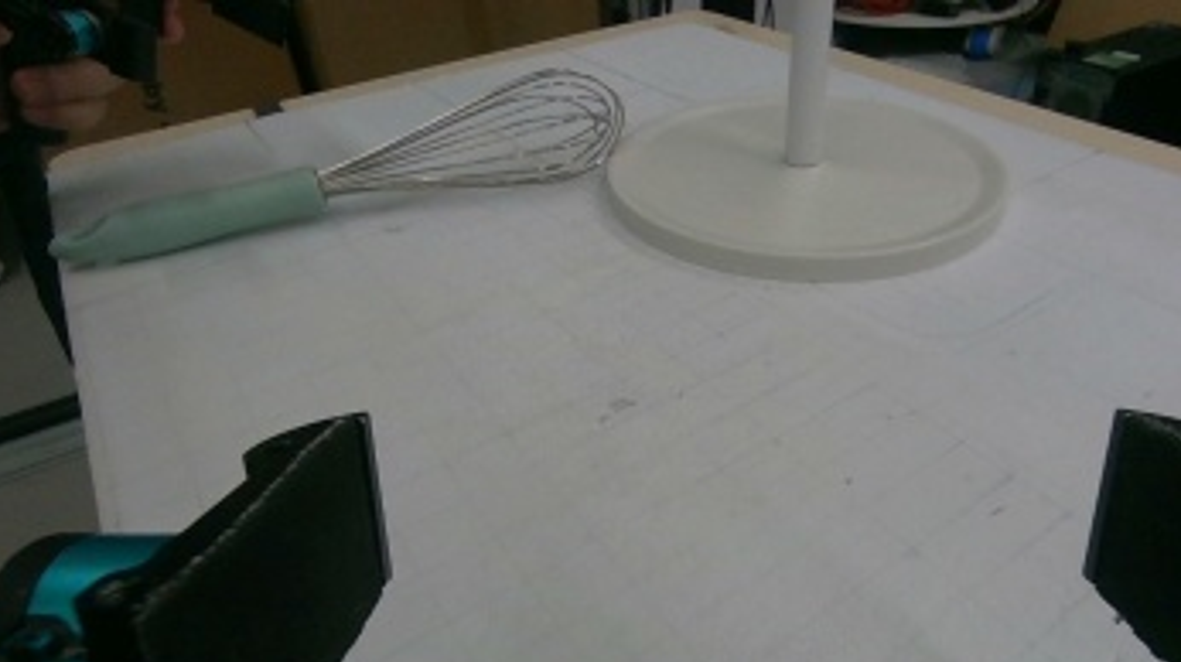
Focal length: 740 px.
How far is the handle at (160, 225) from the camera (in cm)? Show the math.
Physical size ≈ 12.7 cm
Endpoints: (52, 252), (317, 187)
Size in the image = √((317 - 52)² + (252 - 187)²) = 273 px
Depth = focal length × physical size / size in the image = 740 × 12.7 / 273 = 34.4 cm
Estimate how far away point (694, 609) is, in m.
0.201
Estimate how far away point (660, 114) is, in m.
0.487
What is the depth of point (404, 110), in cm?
51.4
